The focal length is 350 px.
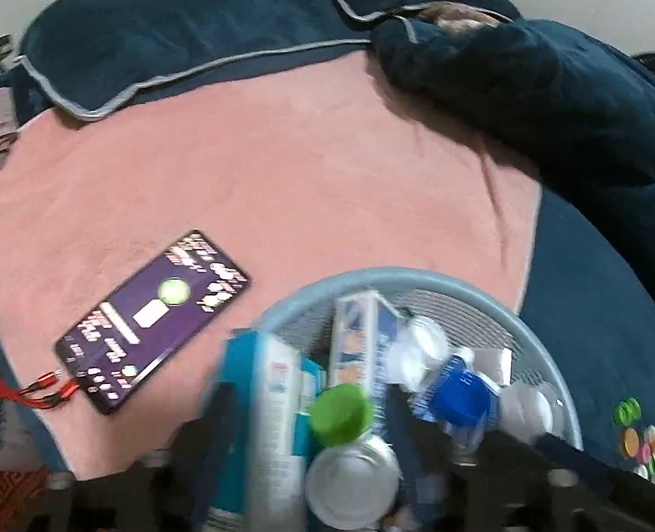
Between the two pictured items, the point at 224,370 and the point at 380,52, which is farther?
the point at 380,52

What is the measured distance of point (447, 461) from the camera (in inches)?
2.96

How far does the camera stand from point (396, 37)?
0.51 m

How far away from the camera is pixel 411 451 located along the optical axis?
8.5 centimetres

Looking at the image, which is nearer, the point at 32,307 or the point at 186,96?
the point at 32,307

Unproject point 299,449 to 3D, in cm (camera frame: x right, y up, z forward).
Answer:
(-1.2, -7.8, 13.5)

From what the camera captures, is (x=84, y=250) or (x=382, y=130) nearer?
(x=84, y=250)

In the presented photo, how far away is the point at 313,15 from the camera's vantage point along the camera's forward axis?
55.8 cm

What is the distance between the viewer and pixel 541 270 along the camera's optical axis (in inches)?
15.34

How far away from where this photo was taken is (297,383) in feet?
0.48

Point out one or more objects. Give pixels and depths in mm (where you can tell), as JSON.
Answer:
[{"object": "green cap", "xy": [340, 415], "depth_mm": 146}, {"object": "light blue mesh basket", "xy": [552, 368]}, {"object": "purple-screened phone", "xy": [155, 320], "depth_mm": 225}, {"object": "blue cap", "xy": [461, 400], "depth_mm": 161}, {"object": "pink towel", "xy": [260, 164], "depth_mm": 342}, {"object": "rumpled duvet", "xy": [600, 113]}]

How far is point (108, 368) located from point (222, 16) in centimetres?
52.8

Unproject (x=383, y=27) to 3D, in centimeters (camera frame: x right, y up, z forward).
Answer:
(11.1, 46.4, 55.6)

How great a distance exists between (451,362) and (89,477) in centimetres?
25.2

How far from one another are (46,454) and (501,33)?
2.050 ft

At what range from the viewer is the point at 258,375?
0.13 m

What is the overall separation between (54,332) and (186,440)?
209mm

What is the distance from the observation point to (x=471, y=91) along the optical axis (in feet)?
1.37
